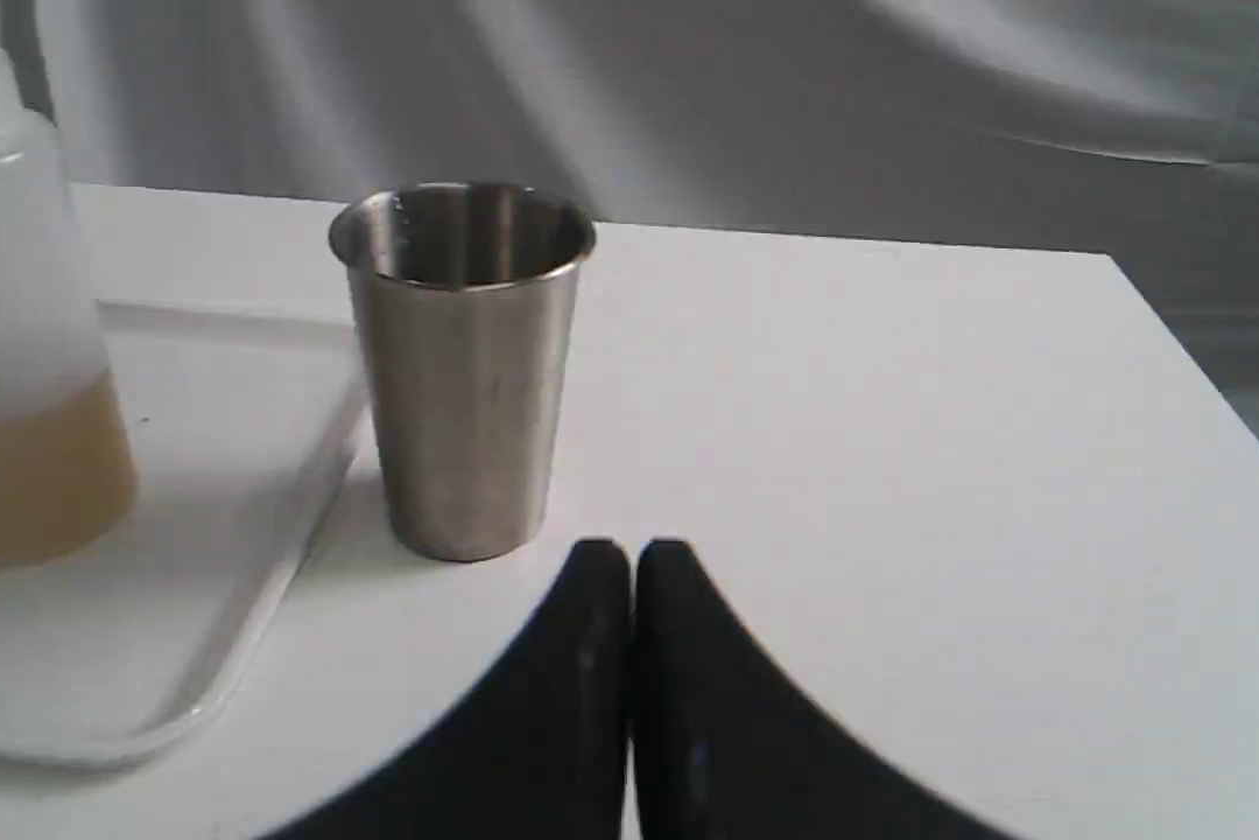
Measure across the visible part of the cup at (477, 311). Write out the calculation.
Actual span ≈ 13.5 cm
Endpoints: (450, 183), (527, 540)
Span in pixels = √((527 − 450)² + (540 − 183)²) = 365 px
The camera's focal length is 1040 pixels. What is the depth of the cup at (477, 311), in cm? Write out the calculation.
Depth = focal length × actual span ÷ span in pixels = 1040 × 13.5 ÷ 365 = 38.5 cm
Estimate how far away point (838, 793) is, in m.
0.071
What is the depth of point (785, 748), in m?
0.076
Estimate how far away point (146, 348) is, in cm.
49.1
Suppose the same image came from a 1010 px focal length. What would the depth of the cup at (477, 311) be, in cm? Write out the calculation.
Depth = focal length × actual span ÷ span in pixels = 1010 × 13.5 ÷ 365 = 37.4 cm
